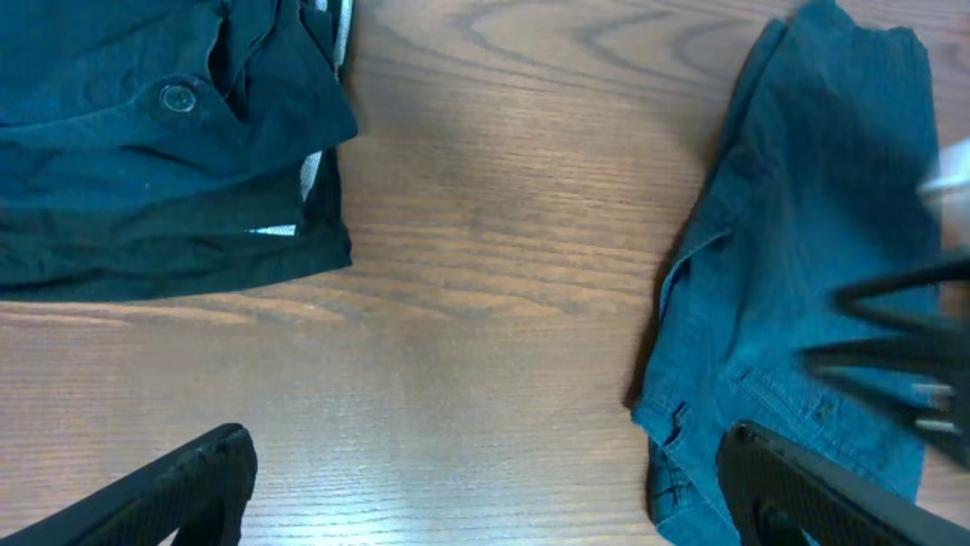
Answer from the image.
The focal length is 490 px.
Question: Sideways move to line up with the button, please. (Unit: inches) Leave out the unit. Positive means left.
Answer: +6.5

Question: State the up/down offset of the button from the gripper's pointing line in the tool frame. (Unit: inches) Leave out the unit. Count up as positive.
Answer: +1.6

